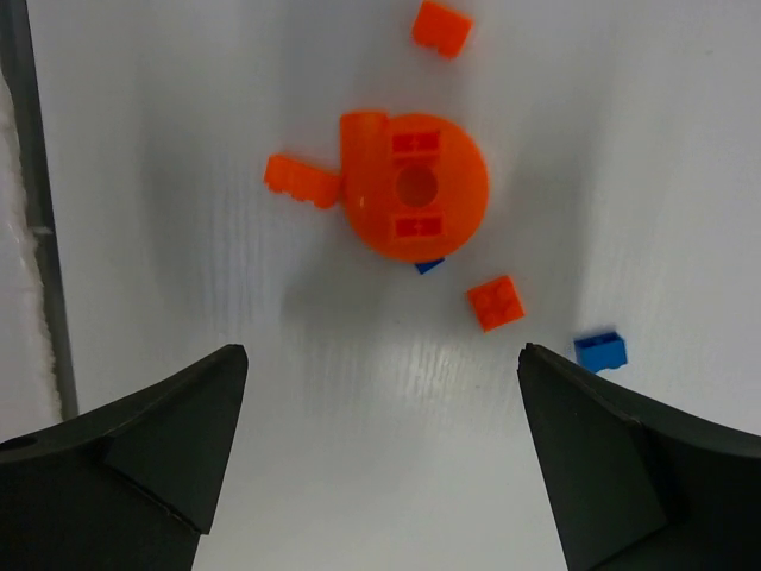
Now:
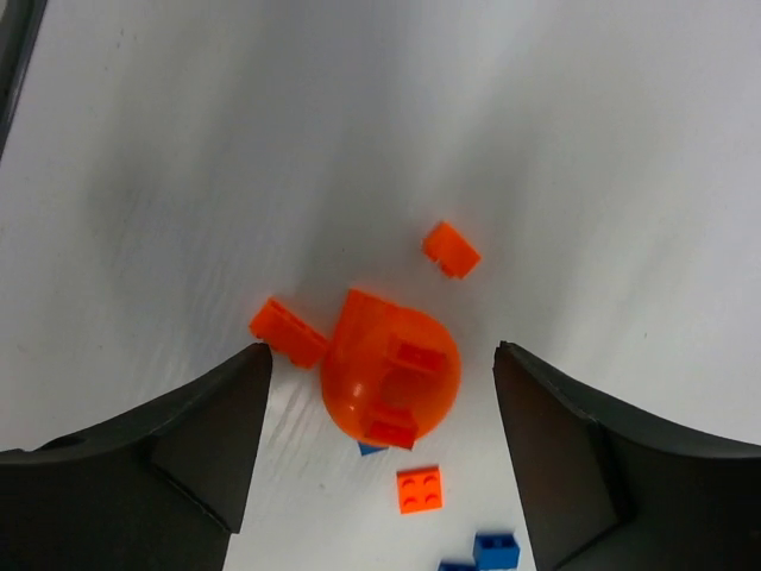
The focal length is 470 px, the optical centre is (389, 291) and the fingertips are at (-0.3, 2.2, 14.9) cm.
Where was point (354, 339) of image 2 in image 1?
[359, 159]
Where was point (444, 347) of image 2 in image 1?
[444, 129]
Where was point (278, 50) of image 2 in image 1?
out of view
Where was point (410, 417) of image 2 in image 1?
[432, 204]
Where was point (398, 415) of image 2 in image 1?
[420, 207]
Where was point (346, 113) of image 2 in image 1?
out of view
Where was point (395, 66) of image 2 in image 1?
out of view
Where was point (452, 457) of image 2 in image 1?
[520, 264]
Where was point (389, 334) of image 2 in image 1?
[387, 139]
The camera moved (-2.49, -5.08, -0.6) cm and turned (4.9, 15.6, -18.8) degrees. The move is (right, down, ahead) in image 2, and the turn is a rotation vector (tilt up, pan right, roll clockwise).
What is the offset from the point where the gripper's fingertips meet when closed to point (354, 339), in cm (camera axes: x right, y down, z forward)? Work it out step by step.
Match in image 1: (359, 159)
Lens distortion: small
Without the rotation = (359, 159) rotated by (-4.9, -15.6, 18.8) degrees = (269, 172)
Shift in y = 172 − 339 = -167 px
Pixels from centre = 172 − 291 = -119 px
Depth = (focal length × move down − pixels from centre × move ahead) / shift = (470 × (-5.08) − (-119) × (-0.6)) / (-167) = (-2387.6 − 71.4) / (-167) = -2459 / (-167) = 14.7 cm
Right of the camera = (x − centre x) × depth / focal length = (354 − 389) × 14.7 / 470 = -1.1 cm
Down from the camera = (y − centre y) × depth / focal length = (339 − 291) × 14.7 / 470 = 1.5 cm
From the fingertips = (right, down, depth) − fingertips = (-1.1, 1.5, 14.7) − (-0.3, 2.2, 14.9) = (-0.8, -0.7, -0.2) cm
Between the fingers? yes
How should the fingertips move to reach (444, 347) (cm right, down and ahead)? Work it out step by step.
Match in image 1: (444, 129)
Lens distortion: small
Without the rotation = (444, 129) rotated by (-4.9, -15.6, 18.8) degrees = (359, 178)
Shift in y = 178 − 347 = -169 px
Pixels from centre = 178 − 291 = -113 px
Depth = (focal length × move down − pixels from centre × move ahead) / shift = (470 × (-5.08) − (-113) × (-0.6)) / (-169) = (-2387.6 − 67.8) / (-169) = -2455.4 / (-169) = 14.5 cm
Right of the camera = (x − centre x) × depth / focal length = (444 − 389) × 14.5 / 470 = 1.7 cm
Down from the camera = (y − centre y) × depth / focal length = (347 − 291) × 14.5 / 470 = 1.7 cm
From the fingertips = (right, down, depth) − fingertips = (1.7, 1.7, 14.5) − (-0.3, 2.2, 14.9) = (2.0, -0.5, -0.4) cm
Between the fingers? yes
